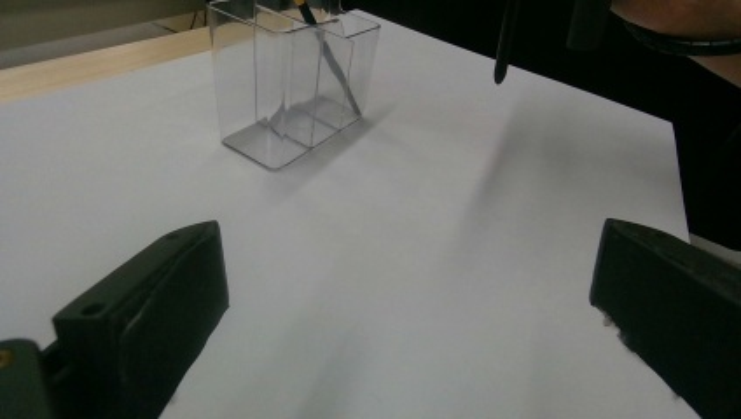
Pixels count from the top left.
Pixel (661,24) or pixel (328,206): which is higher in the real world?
pixel (661,24)
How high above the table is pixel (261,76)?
around 0.069 m
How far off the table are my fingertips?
around 0.100 m
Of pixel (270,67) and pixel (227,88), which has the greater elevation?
pixel (270,67)
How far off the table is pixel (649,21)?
around 0.133 m
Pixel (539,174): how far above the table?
around 0.000 m
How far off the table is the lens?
around 0.179 m
